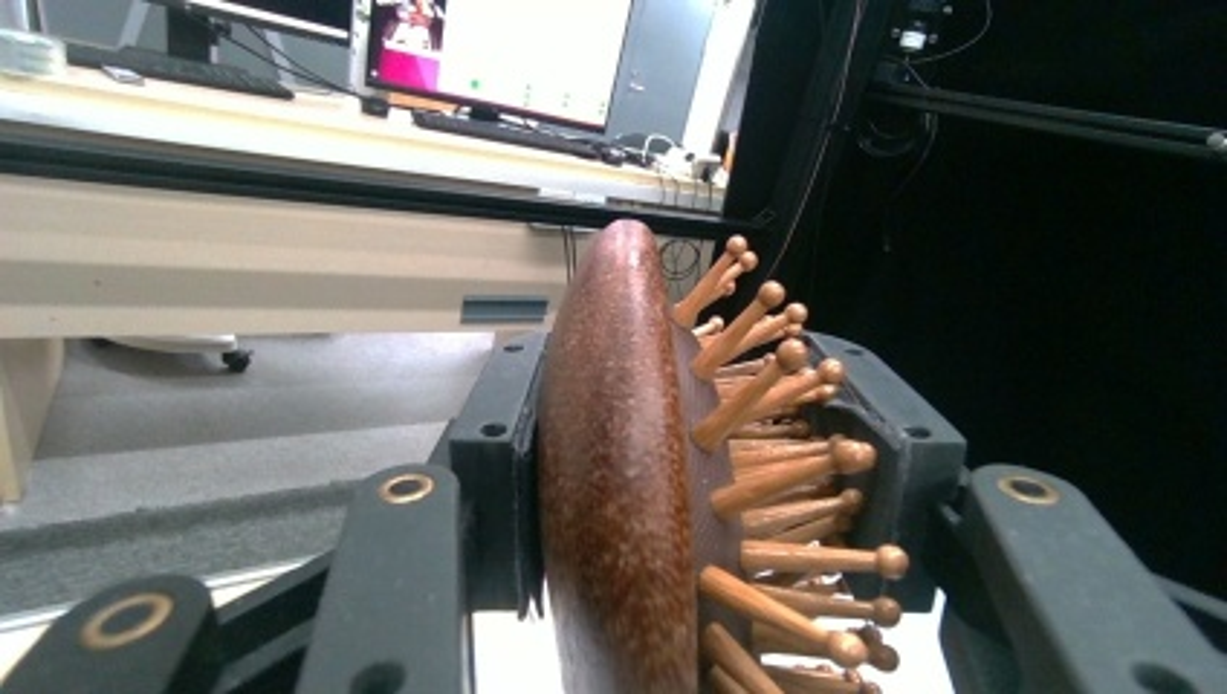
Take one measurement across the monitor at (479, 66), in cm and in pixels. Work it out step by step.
Physical size ≈ 60.7 cm
Opposite edges: (366, 66), (617, 66)
Size in pixels = 617 − 366 = 251 px
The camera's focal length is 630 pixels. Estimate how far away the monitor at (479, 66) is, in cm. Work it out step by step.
Distance = focal length × physical size ÷ size in pixels = 630 × 60.7 ÷ 251 = 152.4 cm
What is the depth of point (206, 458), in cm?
130.9
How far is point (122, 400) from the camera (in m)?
1.413
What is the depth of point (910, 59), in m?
1.193
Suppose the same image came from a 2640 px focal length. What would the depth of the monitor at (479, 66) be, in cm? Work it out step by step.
Distance = focal length × physical size ÷ size in pixels = 2640 × 60.7 ÷ 251 = 638.4 cm
